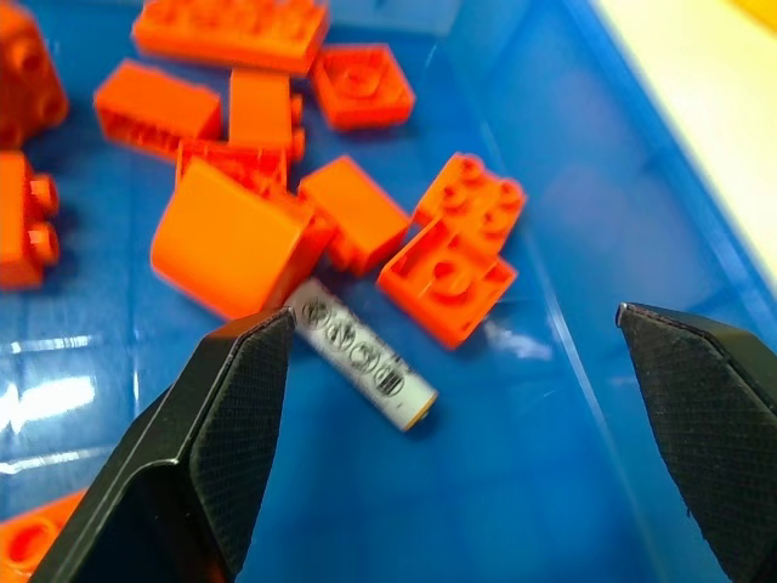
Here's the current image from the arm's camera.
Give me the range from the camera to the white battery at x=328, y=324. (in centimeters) around 12.9 centimeters
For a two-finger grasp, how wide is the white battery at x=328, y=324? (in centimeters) around 1.3 centimeters
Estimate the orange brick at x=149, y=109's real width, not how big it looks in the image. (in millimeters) around 25 millimeters
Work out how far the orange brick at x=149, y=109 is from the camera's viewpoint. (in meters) around 0.139 meters
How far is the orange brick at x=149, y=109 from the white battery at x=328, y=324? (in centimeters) around 8.3 centimeters
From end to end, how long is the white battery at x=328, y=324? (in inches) around 1.9 inches
